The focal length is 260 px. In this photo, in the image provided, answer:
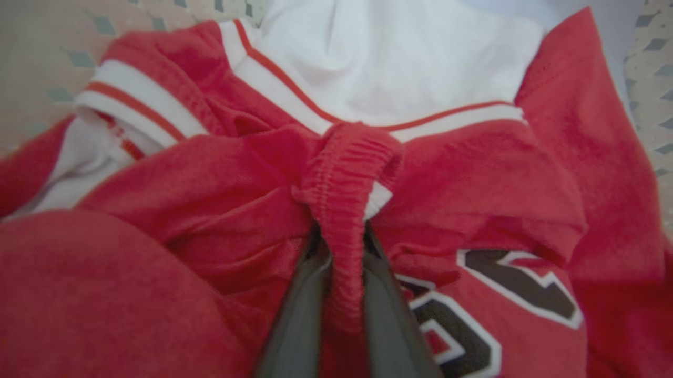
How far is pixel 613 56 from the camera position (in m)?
0.23
